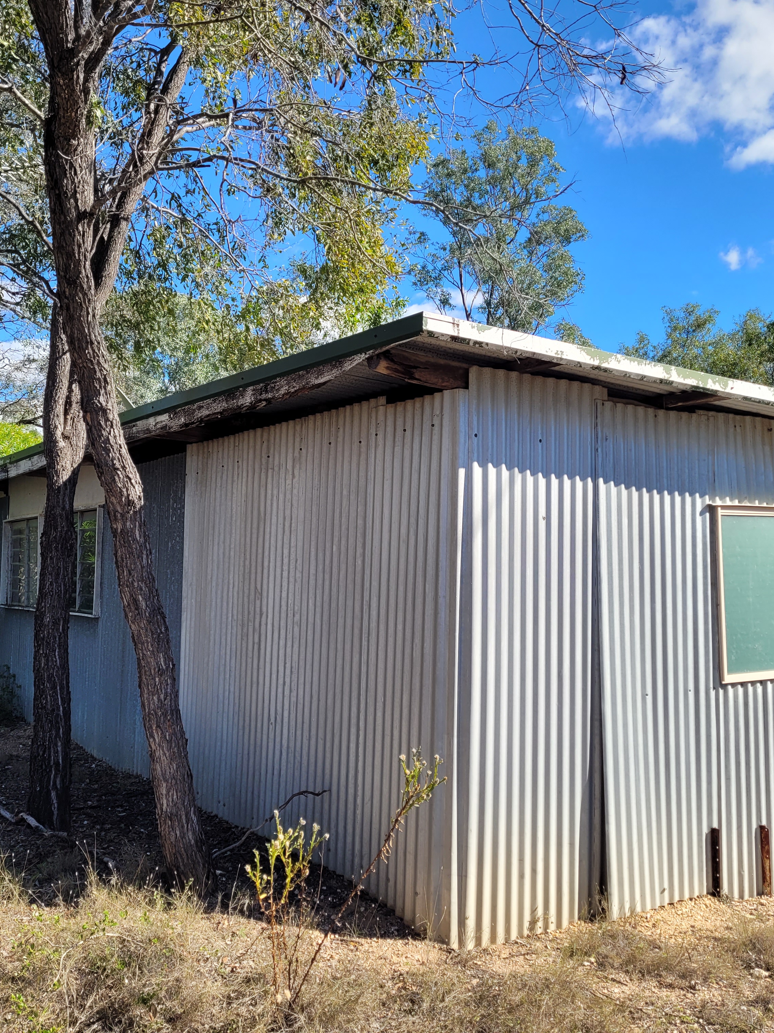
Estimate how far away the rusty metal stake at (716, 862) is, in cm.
462.9
